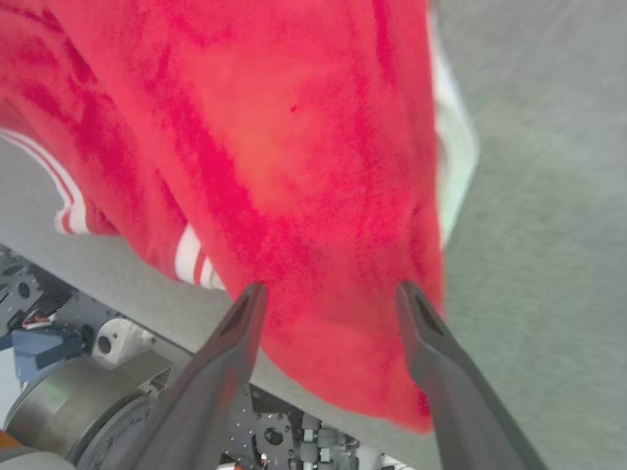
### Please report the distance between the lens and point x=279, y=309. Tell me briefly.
Roughly 14.8 centimetres from the viewpoint.

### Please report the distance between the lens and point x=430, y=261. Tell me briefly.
Roughly 13.3 centimetres from the viewpoint.

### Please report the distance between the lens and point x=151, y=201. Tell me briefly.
Roughly 15.2 centimetres from the viewpoint.

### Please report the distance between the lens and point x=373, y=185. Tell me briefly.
Roughly 12.9 centimetres from the viewpoint.

